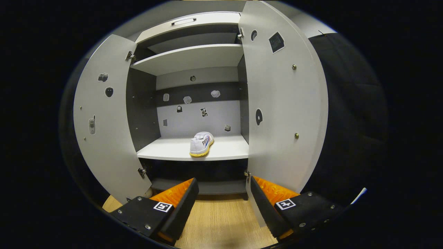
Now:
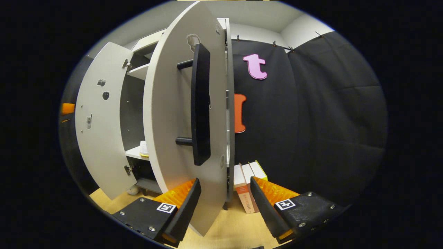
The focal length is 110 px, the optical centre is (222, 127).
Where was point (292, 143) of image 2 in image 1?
hidden
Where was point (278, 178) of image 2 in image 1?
hidden
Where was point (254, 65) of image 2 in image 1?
hidden
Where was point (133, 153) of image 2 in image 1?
[145, 154]
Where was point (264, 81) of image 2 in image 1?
hidden
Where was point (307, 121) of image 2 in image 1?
hidden
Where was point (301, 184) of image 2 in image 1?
hidden
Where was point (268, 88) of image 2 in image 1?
hidden
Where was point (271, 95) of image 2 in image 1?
hidden
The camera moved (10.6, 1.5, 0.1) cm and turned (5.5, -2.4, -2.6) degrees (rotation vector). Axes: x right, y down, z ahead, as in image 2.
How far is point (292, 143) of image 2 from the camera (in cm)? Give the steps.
In image 1: hidden, so can't triangulate
Estimated depth ≈ 84.0 cm
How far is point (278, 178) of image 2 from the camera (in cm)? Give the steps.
In image 1: hidden, so can't triangulate
Estimated depth ≈ 87.3 cm
